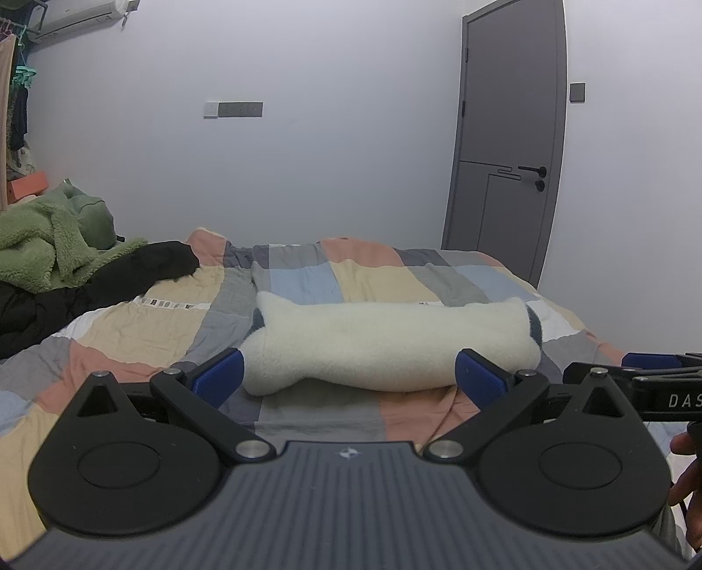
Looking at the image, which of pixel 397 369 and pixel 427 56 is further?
pixel 427 56

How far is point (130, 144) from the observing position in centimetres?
153.6

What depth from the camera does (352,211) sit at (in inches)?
79.71

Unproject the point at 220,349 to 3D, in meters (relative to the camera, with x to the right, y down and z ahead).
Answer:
(-0.231, 0.126, 0.532)

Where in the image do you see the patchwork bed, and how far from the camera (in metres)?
(130, 333), 0.520 metres

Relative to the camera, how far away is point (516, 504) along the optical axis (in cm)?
4.0

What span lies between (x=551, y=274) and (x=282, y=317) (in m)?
1.270

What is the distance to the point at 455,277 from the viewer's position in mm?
906

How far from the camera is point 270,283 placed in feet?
2.640

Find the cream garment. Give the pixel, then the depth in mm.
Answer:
[385,347], 438 mm

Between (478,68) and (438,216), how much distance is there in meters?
1.049

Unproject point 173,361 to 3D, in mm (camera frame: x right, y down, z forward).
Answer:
(-301, 141, 477)

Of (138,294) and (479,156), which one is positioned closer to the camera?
(138,294)

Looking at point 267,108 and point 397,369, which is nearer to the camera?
point 397,369

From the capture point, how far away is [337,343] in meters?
0.435

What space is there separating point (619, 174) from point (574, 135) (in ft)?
0.936

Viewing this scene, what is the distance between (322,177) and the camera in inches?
75.19

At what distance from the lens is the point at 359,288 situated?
80.5cm

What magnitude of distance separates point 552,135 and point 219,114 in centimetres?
176.3
